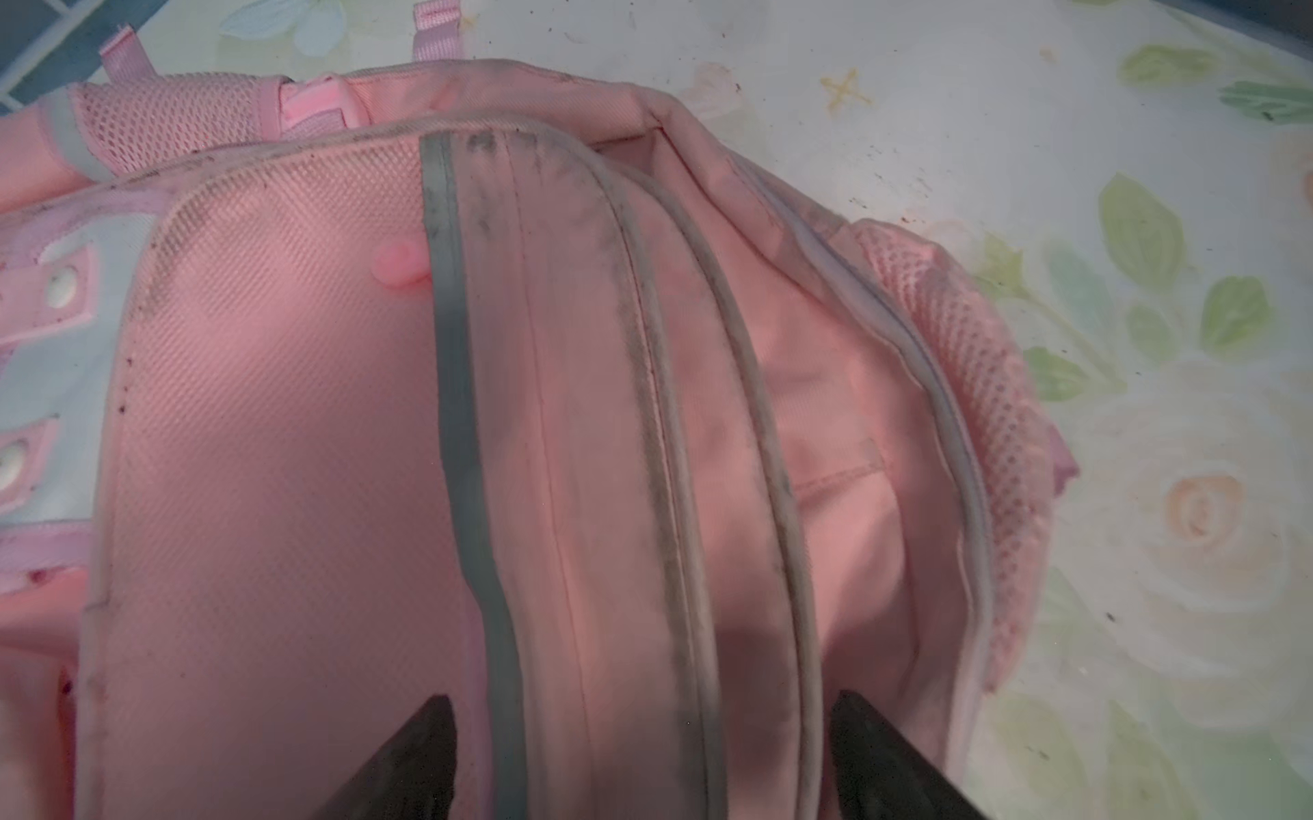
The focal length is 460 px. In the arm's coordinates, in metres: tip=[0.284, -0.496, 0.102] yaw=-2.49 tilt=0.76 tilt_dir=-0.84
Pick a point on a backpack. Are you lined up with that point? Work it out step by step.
Backpack: pixel (472, 243)
Spot straight below the gripper: (656, 645)
Gap right in the picture ≈ -0.045 m
Gap up in the picture ≈ 0.101 m
Picture right, in the arm's axes = (cos(yaw), sin(yaw)) = (cos(-2.49), sin(-2.49)) = (-0.795, -0.606)
Picture up, in the arm's axes = (-sin(yaw), cos(yaw)) = (0.606, -0.795)
Move = gap right * picture right + gap up * picture up = -0.045 * (-0.795, -0.606) + 0.101 * (0.606, -0.795) = (0.097, -0.053) m
New position = tip + move = (0.284, -0.496) + (0.097, -0.053) = (0.381, -0.549) m
Length of the move = sqrt(0.097^2 + (-0.053)^2) = 0.111 m
Lined up (within 0.02 m)? 0.111 >= 0.02, so no
